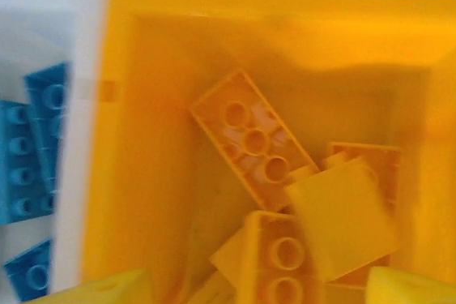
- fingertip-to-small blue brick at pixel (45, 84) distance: 15.2 cm.
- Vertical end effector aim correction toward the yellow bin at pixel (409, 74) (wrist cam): Up.
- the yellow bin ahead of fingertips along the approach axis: 6.3 cm.
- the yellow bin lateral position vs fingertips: 6.1 cm to the right.
